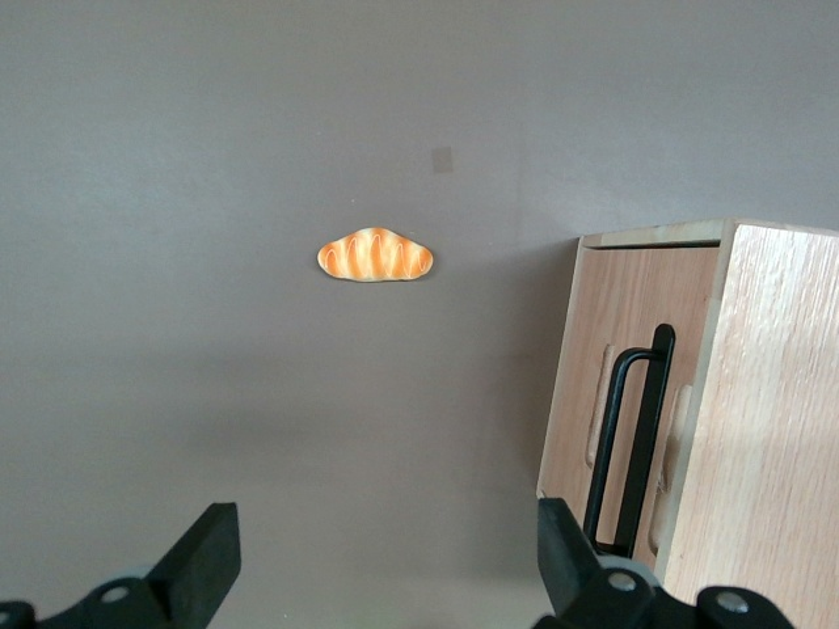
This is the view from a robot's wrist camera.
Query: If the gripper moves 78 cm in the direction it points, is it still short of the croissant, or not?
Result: no
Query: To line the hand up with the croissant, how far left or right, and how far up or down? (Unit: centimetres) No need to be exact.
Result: left: 4 and up: 6
